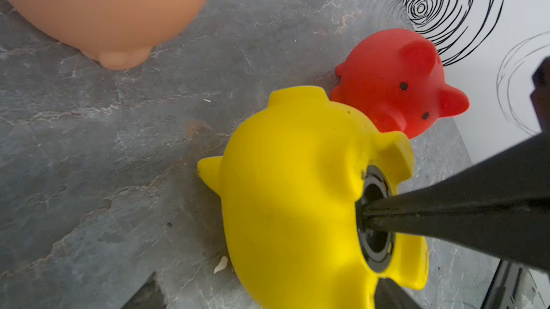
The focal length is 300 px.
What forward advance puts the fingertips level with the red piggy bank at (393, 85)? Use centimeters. Something like 19.8 cm.
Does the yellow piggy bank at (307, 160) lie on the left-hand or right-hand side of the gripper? My answer: right.
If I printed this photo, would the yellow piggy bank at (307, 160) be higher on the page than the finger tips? Yes.
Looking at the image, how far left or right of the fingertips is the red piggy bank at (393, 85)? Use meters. Should be 0.116 m right.
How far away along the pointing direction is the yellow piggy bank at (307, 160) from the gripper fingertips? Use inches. The yellow piggy bank at (307, 160): 1.9 in.
